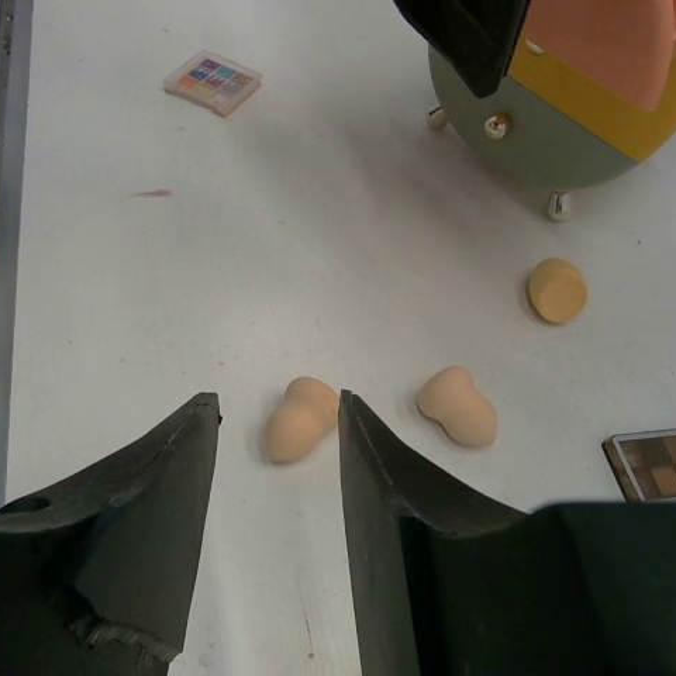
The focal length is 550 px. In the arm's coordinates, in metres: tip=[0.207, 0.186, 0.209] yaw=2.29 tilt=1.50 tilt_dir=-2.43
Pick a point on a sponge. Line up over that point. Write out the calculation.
Sponge: at (302, 420)
Where the gripper would land: (233, 573)
Offset right in the picture ≈ 0.033 m
Offset up in the picture ≈ 0.080 m
Picture right, in the arm's axes = (cos(yaw), sin(yaw)) = (cos(2.29), sin(2.29)) = (-0.659, 0.752)
Picture up, in the arm's axes = (-sin(yaw), cos(yaw)) = (-0.752, -0.659)
Move = offset right × picture right + offset up × picture up = 0.033 × (-0.659, 0.752) + 0.080 × (-0.752, -0.659) = (-0.082, -0.028) m
Goal = tip + move = (0.207, 0.186) + (-0.082, -0.028) = (0.125, 0.158) m
Length of the move = √((-0.082)² + (-0.028)²) = 0.087 m
Lined up to begin with (within 0.02 m)? 0.087 ≥ 0.02, so no
